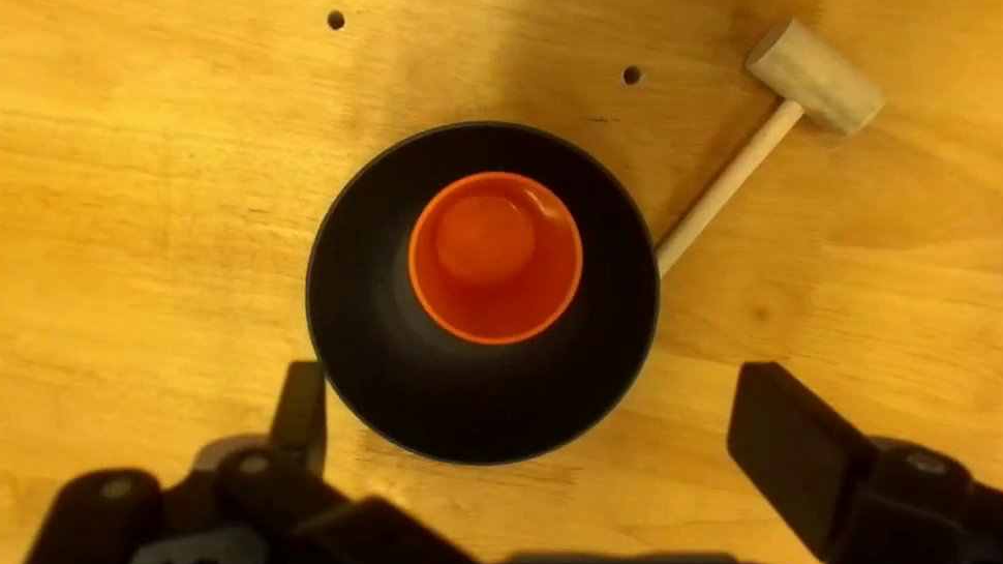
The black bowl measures 17.2 cm across.
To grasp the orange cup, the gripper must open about 9.2 cm.
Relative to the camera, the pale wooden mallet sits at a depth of 36.9 cm.
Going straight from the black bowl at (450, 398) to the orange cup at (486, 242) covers 9.1 cm.
